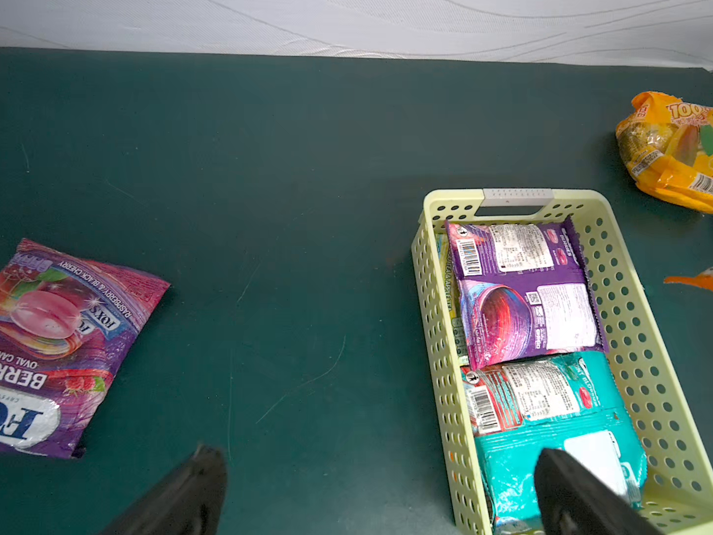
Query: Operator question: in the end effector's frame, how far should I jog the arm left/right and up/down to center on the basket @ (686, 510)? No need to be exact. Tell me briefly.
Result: Go 25 centimetres to the right and 20 centimetres down.
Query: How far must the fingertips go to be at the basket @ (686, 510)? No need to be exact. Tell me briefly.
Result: Looks like 34 centimetres.
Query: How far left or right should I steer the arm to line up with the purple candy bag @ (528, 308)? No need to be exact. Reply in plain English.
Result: Roughly 14 centimetres to the right for the purple candy bag @ (528, 308).
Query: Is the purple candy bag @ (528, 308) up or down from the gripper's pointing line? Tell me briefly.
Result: It's down.
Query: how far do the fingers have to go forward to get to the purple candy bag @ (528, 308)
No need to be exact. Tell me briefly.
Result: 20 centimetres from the fingertips.
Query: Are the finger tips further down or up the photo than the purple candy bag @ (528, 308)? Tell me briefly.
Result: The finger tips are further down in the photo.
